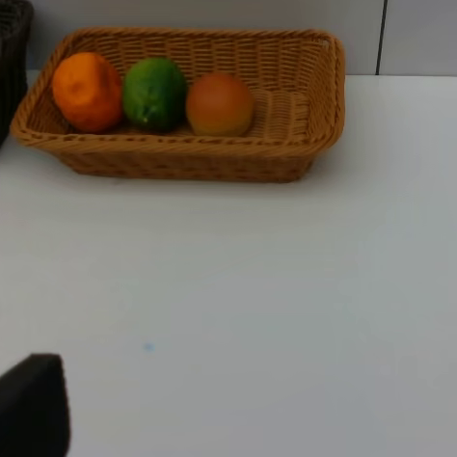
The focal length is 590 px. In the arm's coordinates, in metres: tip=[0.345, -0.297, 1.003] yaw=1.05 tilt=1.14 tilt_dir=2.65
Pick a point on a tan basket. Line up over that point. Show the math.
Tan basket: at (195, 157)
Spot straight below the gripper: below the image
Error right in the image: about -0.063 m
Error up in the image: about 0.334 m
Image right, in the arm's axes = (cos(yaw), sin(yaw)) = (cos(1.05), sin(1.05)) = (0.498, 0.867)
Image up, in the arm's axes = (-sin(yaw), cos(yaw)) = (-0.867, 0.498)
Move = error right * image right + error up * image up = -0.063 * (0.498, 0.867) + 0.334 * (-0.867, 0.498) = (-0.321, 0.112) m
New position = tip + move = (0.345, -0.297) + (-0.321, 0.112) = (0.024, -0.185) m
Distance to move = sqrt((-0.321)^2 + 0.112^2) = 0.340 m
Lined up before moving (within 0.02 m)? 0.340 >= 0.02, so no
